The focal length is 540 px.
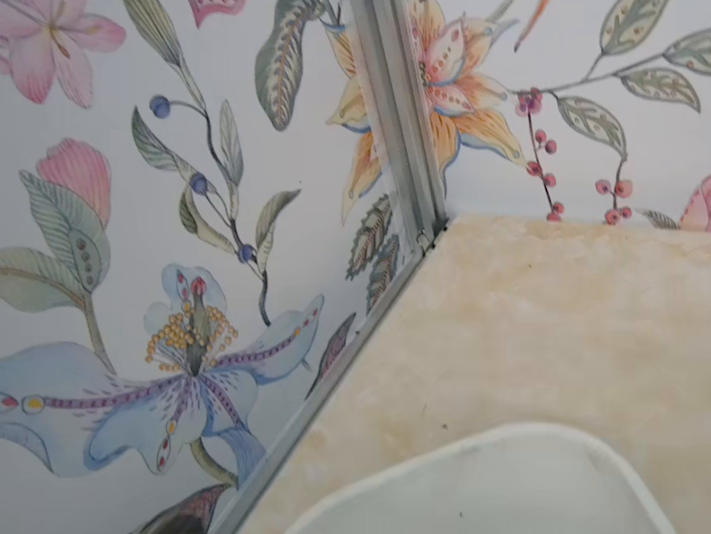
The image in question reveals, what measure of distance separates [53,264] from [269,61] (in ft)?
0.597

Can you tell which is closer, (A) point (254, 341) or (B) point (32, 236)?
(B) point (32, 236)

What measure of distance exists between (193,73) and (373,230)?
21.5cm

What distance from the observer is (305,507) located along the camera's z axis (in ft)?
1.053

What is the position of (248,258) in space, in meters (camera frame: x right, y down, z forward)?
(-0.068, -0.007, 0.399)

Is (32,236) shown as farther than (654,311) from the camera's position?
No

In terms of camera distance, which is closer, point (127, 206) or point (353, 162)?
point (127, 206)

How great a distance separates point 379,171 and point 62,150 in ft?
0.889

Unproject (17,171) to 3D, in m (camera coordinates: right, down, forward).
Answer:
(-0.147, -0.042, 0.284)

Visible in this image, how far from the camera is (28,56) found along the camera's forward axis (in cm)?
28.1

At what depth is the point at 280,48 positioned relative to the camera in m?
0.399

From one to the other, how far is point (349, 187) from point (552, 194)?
18.8cm

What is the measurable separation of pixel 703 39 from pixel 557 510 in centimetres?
31.9

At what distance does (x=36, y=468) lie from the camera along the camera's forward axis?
0.307m

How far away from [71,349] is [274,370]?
14.6cm

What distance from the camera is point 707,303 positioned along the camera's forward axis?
0.333m

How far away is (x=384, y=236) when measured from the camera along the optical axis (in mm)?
530

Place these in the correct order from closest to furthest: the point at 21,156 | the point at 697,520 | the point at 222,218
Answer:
the point at 697,520 → the point at 21,156 → the point at 222,218

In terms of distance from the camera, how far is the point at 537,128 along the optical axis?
45.2 cm

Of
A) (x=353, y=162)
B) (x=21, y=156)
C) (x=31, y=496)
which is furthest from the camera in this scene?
(x=353, y=162)

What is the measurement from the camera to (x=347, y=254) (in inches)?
19.15

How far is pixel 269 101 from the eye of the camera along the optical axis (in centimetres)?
39.7

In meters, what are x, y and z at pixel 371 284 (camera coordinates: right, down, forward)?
(0.020, 0.015, 0.520)
